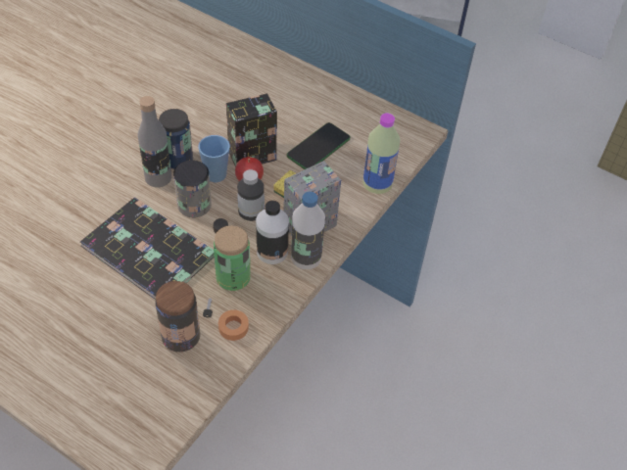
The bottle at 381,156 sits 1.8 meters from the camera.
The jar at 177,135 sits 1.8 meters from the camera.
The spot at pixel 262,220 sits 1.7 meters from the camera.
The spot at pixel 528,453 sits 2.3 meters from the camera.
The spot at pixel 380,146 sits 1.8 meters from the camera.
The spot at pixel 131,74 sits 2.1 meters from the camera.
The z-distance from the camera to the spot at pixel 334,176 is 1.7 meters.
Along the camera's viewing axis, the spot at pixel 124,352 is 1.6 meters out.
